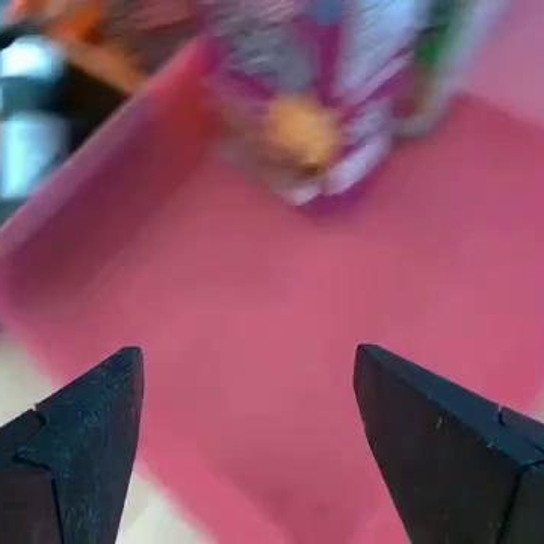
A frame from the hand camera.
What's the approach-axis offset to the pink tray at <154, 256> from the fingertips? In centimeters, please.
14.4 centimeters
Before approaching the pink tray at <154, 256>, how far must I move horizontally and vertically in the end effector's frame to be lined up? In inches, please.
1.3 inches to the left; 0.8 inches down
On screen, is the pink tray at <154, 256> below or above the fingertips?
above
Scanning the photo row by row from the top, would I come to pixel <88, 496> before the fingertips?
no
